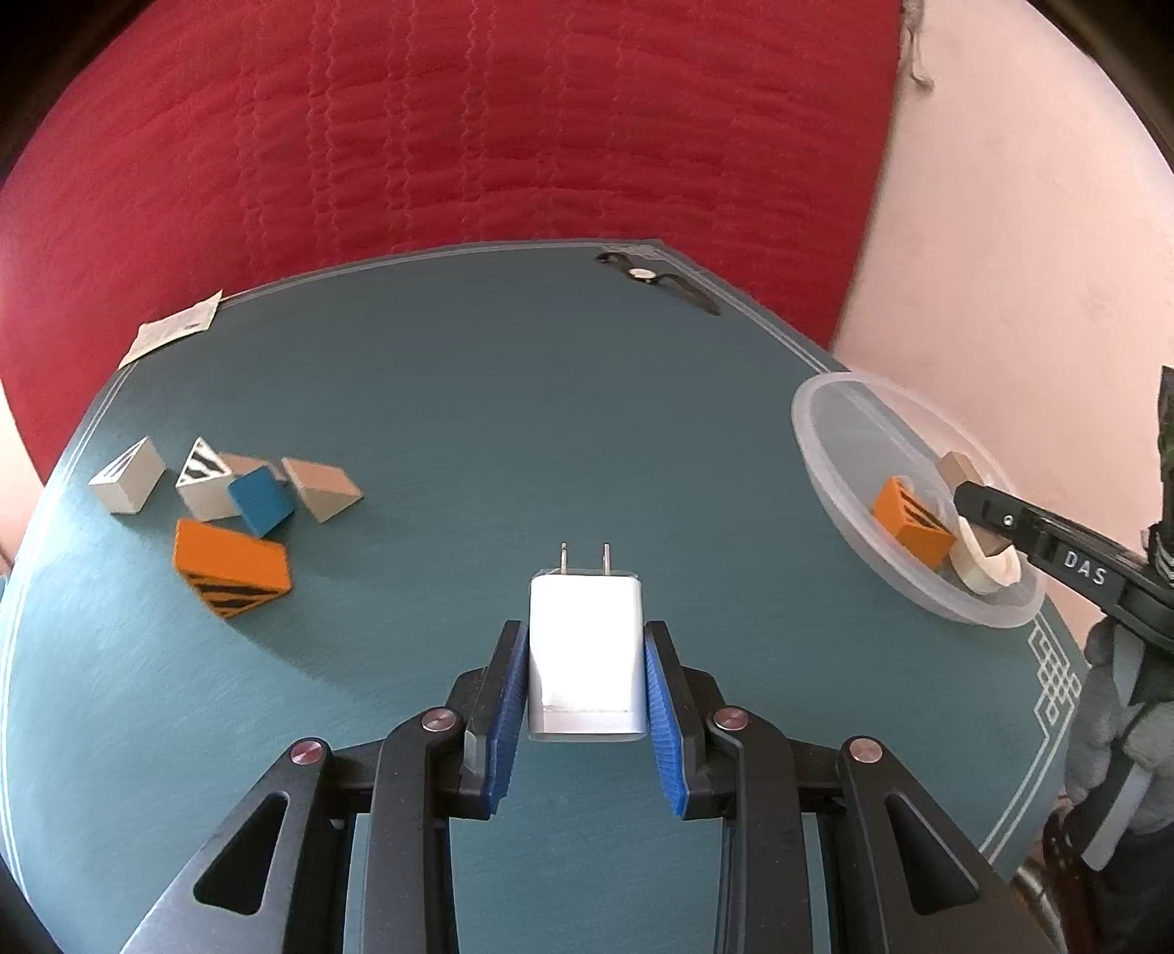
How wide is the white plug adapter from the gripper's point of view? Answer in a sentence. My estimate is 2.9 cm.
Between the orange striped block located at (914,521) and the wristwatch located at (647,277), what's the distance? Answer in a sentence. That's roughly 38.2 cm.
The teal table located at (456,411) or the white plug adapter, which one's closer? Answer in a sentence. That's the white plug adapter.
